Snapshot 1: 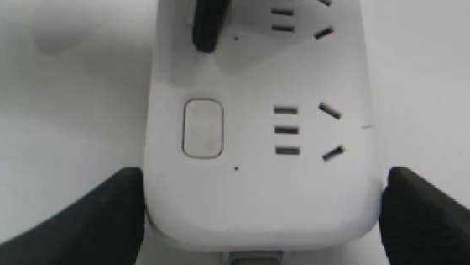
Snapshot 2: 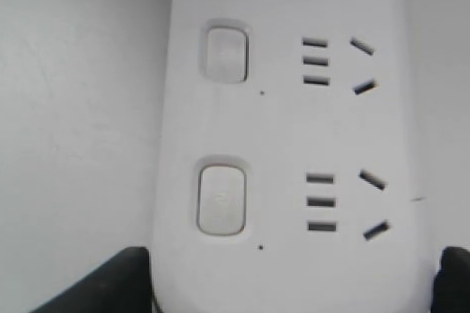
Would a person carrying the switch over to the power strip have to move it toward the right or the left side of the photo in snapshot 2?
right

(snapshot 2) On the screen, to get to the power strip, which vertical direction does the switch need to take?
down

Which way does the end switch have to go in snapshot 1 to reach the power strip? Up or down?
down

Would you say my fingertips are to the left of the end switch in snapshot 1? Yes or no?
no

